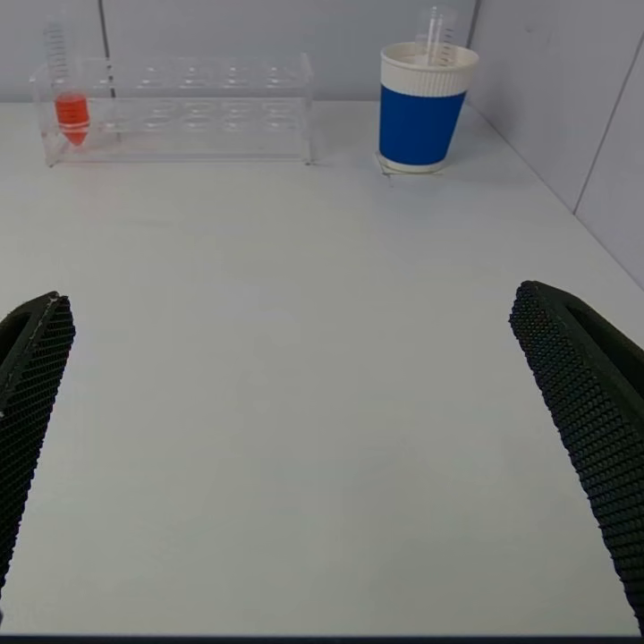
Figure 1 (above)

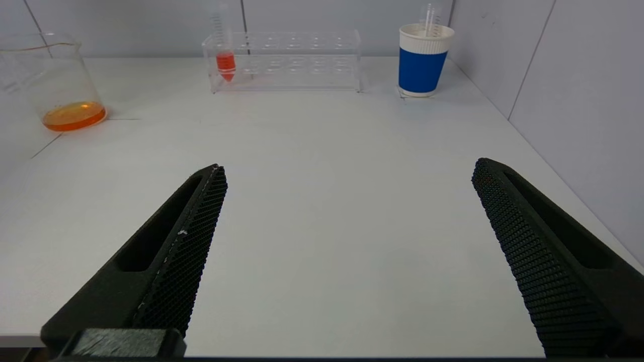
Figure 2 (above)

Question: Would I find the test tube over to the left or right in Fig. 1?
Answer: right

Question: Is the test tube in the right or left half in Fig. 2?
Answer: left

